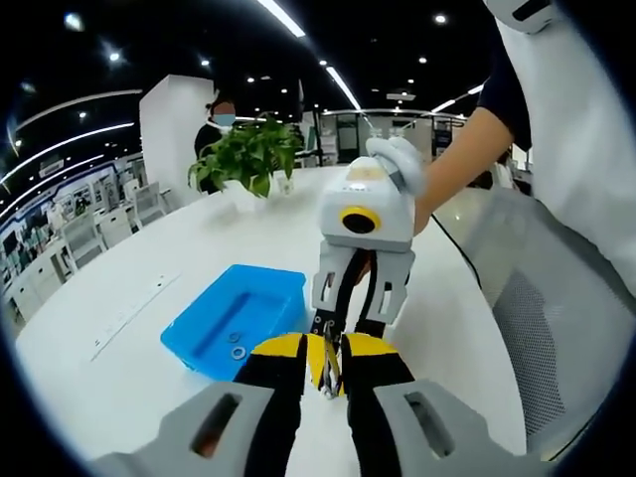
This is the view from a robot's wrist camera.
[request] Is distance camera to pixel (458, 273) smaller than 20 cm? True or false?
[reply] false
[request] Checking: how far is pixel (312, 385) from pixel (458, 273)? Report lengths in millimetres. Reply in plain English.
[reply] Pixel (458, 273) lies at a distance from pixel (312, 385) of about 294 mm.
